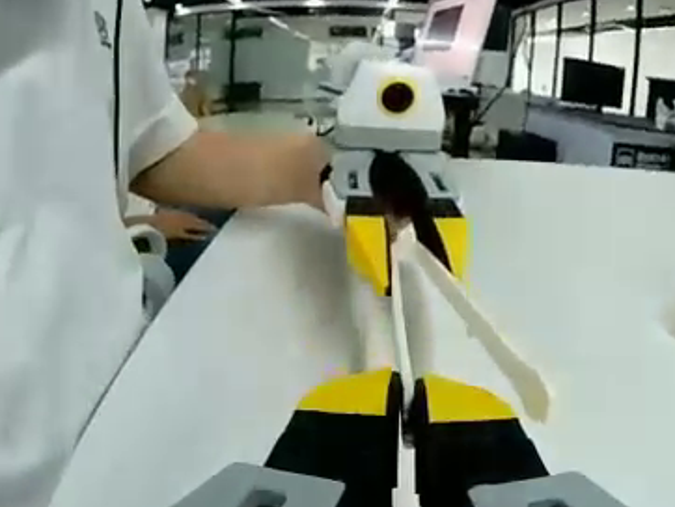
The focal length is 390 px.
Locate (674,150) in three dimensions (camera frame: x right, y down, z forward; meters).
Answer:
(1.938, -0.540, 1.608)

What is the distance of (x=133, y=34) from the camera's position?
0.933 feet

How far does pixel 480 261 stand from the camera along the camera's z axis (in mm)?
327

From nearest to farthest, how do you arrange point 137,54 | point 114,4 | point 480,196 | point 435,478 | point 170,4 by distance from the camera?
point 435,478 → point 114,4 → point 137,54 → point 480,196 → point 170,4

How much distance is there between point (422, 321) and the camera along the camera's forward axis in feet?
0.824

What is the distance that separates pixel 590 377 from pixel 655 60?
447.2 cm

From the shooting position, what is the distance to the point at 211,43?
4.739 meters

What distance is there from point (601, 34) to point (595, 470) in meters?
5.290

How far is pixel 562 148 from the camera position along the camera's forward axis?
226.7cm

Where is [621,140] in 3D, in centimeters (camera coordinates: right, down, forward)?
(155.0, -58.2, 168.3)

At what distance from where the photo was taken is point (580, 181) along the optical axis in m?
0.568

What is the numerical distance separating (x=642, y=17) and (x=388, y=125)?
4.709 m

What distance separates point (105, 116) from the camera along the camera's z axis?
251 millimetres

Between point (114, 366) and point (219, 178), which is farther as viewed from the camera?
point (219, 178)

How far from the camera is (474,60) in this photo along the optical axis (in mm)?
676

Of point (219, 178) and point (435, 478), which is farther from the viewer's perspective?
point (219, 178)

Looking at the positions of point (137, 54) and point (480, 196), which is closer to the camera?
point (137, 54)

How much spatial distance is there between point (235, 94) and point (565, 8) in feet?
15.523

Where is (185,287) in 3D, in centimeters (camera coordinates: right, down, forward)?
(-11.7, 2.9, 28.6)

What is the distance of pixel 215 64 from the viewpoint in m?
4.833

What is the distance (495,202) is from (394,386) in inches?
16.56

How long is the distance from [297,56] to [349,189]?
514.6cm

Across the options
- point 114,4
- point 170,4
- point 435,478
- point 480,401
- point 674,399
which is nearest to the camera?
point 435,478
